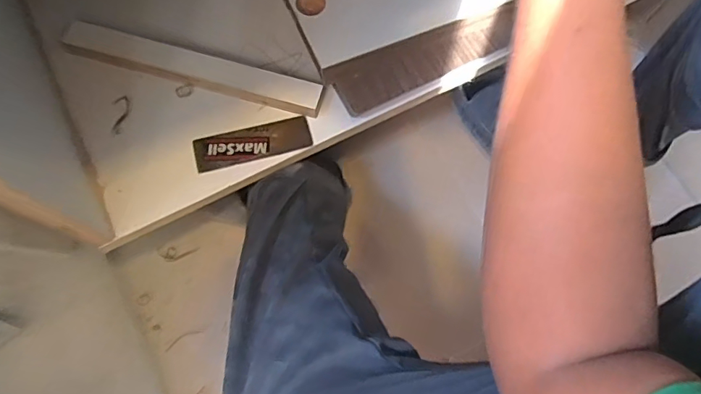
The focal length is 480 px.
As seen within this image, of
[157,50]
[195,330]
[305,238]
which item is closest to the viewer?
[305,238]

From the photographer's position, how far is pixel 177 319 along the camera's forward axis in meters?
0.63

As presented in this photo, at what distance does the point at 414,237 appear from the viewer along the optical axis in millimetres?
657

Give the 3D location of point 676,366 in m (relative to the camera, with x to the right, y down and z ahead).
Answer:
(0.142, 0.074, 0.211)

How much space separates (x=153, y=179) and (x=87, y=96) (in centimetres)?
13.4

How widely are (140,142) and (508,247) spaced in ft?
1.52

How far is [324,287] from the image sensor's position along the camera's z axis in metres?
0.41

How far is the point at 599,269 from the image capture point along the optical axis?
0.725ft

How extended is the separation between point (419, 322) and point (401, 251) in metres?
0.10

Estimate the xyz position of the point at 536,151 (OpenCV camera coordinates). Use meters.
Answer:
(0.092, -0.023, 0.240)

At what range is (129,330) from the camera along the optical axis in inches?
24.32

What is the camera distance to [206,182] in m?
0.54

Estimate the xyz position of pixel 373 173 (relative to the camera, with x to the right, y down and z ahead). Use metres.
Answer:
(0.032, -0.033, 0.683)

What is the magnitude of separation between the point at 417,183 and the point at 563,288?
0.46m

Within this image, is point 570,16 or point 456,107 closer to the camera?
point 570,16

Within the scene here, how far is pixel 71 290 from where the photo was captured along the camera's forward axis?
62.2 cm

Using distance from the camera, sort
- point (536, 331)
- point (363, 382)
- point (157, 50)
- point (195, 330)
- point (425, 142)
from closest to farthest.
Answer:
point (536, 331) < point (363, 382) < point (157, 50) < point (195, 330) < point (425, 142)

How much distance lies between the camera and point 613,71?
22.8 centimetres

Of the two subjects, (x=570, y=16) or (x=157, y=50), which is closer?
(x=570, y=16)

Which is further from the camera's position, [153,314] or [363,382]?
[153,314]

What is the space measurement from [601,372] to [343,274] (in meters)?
0.26

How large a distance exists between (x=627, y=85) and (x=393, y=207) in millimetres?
451

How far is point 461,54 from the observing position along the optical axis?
582mm
